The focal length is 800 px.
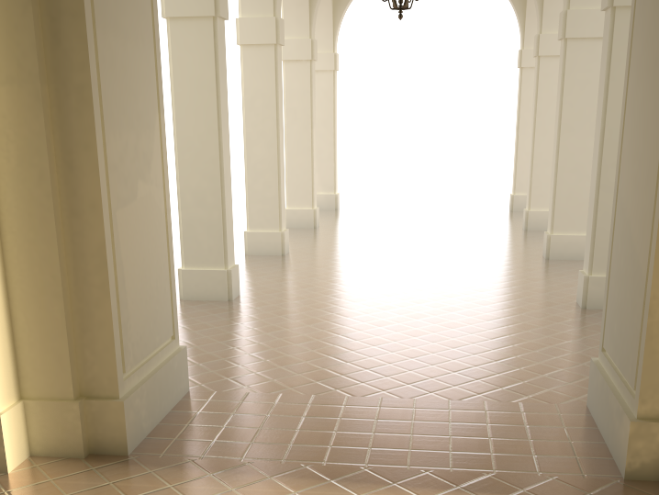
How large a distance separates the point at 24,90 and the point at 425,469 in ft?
12.0

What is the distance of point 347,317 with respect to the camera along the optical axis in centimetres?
994

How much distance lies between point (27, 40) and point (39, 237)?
4.06 feet

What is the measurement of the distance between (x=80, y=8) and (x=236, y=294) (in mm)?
6192

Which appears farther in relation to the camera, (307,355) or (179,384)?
(307,355)

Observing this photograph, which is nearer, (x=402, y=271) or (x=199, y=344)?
(x=199, y=344)

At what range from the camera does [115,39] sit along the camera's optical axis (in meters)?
5.81

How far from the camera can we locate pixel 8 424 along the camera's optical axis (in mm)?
5473

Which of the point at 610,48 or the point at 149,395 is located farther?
the point at 610,48

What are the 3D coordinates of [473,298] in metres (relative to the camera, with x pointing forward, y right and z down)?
(10.95, 1.96, 0.70)

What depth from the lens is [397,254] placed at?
1467cm

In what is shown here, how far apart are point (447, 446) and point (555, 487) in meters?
0.94

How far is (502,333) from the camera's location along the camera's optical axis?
910 cm

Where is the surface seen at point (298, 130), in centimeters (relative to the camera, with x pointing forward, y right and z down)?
(1819, -67, -251)

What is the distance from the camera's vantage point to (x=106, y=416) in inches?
225

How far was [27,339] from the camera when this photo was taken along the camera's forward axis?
5638 mm

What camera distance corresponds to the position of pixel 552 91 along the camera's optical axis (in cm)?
1736

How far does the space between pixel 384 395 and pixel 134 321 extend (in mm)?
2308

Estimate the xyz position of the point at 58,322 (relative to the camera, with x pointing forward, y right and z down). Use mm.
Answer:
(5588, -1889, 524)

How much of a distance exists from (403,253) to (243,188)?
15.5 metres

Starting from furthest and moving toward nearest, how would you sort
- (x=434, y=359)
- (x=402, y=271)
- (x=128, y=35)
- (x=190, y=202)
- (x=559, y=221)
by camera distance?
(x=559, y=221), (x=402, y=271), (x=190, y=202), (x=434, y=359), (x=128, y=35)

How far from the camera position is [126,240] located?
5923 mm

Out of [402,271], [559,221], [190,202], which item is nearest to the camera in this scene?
[190,202]
